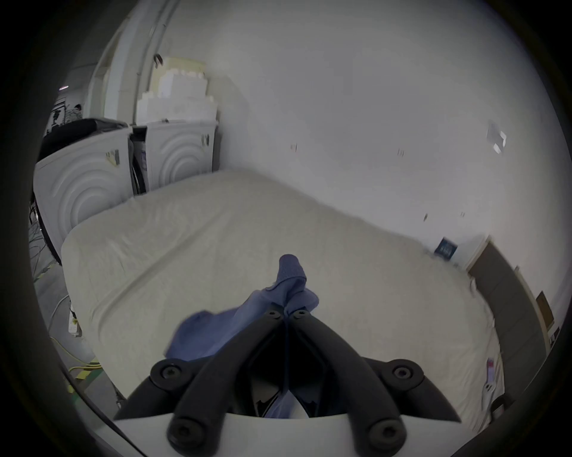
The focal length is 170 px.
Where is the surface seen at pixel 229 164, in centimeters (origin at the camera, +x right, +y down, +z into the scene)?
(-46.7, -52.9, 127.2)

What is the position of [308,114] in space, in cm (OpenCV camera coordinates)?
(13.4, -71.2, 88.7)

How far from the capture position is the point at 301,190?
1.133 m

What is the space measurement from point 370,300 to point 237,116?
1.388 m

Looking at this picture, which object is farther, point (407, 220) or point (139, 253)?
point (407, 220)

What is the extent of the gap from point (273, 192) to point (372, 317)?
31.31 inches

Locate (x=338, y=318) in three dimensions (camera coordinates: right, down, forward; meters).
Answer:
(0.136, 0.236, 0.393)

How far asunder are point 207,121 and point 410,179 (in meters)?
1.366

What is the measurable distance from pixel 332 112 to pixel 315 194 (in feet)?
1.784

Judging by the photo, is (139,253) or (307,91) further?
(307,91)

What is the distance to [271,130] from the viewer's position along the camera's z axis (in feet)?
3.356

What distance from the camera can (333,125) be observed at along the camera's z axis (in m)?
0.866

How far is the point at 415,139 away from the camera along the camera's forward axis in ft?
2.293

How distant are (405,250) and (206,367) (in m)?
1.013

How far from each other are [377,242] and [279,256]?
0.537 metres

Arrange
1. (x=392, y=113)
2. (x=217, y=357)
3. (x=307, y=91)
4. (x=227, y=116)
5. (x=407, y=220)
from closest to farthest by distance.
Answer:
(x=217, y=357)
(x=392, y=113)
(x=307, y=91)
(x=407, y=220)
(x=227, y=116)

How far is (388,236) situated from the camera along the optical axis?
2.860 feet

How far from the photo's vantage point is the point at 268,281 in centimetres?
44.5

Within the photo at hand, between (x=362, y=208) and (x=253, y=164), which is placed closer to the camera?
(x=362, y=208)

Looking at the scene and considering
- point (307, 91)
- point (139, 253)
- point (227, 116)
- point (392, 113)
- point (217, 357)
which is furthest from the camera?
point (227, 116)

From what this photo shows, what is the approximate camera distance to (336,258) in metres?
0.595

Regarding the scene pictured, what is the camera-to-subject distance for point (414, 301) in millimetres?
477

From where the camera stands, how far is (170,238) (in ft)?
1.531
